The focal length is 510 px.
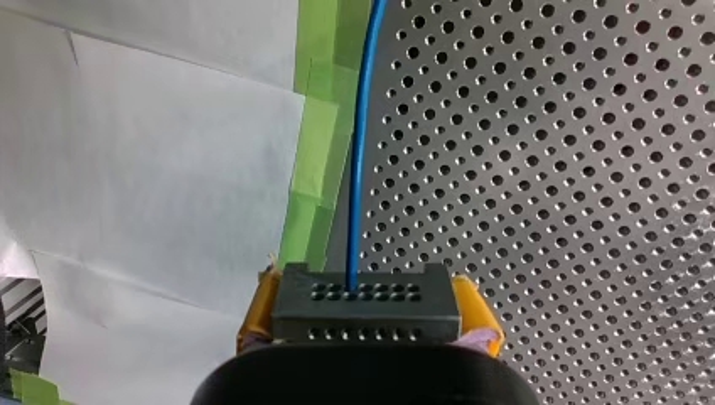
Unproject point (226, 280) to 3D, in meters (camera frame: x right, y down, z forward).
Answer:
(-0.126, 0.061, 0.482)

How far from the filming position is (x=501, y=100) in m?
0.358

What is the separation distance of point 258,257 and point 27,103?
24.1cm

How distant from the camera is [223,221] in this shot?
1.490 ft

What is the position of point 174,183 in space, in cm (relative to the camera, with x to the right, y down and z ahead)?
(-16.3, -3.0, 44.8)

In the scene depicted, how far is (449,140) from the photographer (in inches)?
15.01

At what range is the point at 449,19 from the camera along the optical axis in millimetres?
341

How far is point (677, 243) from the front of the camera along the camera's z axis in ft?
1.264

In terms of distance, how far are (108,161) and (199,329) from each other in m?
0.187

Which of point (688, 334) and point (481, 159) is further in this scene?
point (688, 334)

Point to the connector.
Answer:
(366, 296)

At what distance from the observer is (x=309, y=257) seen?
1.464ft

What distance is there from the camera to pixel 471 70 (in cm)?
35.3

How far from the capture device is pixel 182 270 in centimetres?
49.3

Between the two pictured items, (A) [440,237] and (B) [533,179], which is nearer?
(B) [533,179]

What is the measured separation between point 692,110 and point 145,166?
1.392 ft

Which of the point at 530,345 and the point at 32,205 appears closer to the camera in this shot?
the point at 530,345

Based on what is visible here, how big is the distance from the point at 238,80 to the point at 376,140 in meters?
0.115
